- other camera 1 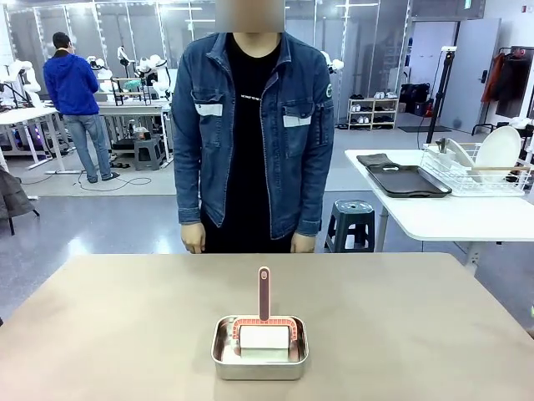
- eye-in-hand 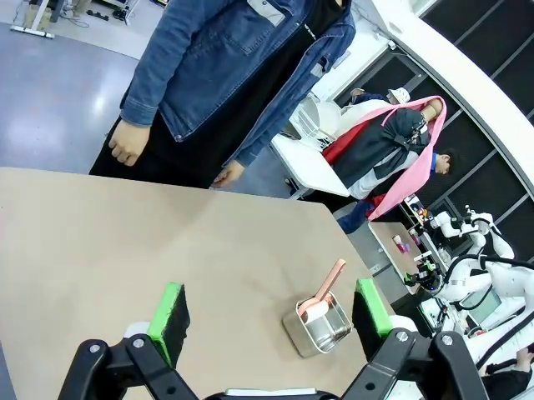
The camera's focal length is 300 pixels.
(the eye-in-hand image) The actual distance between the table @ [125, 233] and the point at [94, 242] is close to 0.07 metres.
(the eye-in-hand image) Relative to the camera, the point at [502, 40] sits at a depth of 2.91 metres.
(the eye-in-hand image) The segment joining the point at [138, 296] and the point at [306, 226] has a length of 0.68 metres.
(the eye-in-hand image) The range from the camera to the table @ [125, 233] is 0.49 metres.
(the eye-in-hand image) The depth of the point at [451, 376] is 0.07 metres.
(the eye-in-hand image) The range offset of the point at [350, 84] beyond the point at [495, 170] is 1.54 metres.
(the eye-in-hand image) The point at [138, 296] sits 0.43 metres from the camera.
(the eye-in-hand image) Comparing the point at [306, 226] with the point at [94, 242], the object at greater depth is the point at [306, 226].
